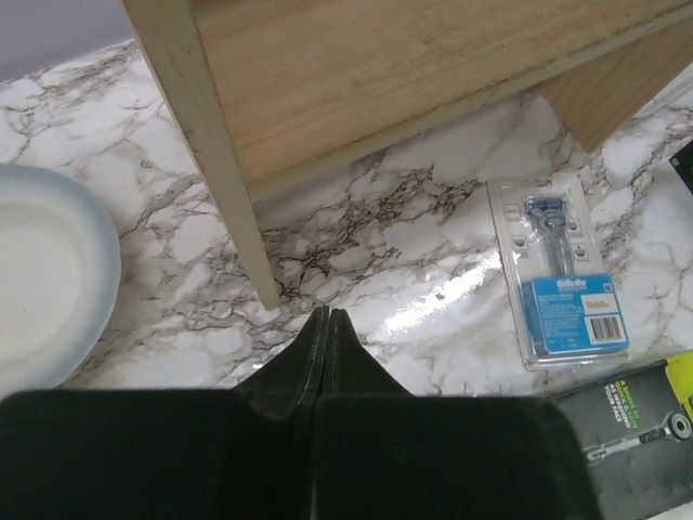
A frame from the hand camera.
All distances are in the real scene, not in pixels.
Question: Let me check the distance from the spot at pixel x=674, y=159 to the spot at pixel x=449, y=221.
Answer: 27 cm

Question: Tell which is farther away: the spot at pixel x=491, y=30 or the spot at pixel x=229, y=181.
Answer: The spot at pixel x=491, y=30

Question: What is the distance between the camera and the spot at pixel x=449, y=221?
Answer: 42 cm

Question: What distance separates the spot at pixel x=674, y=159 from the camera?
Answer: 46 cm

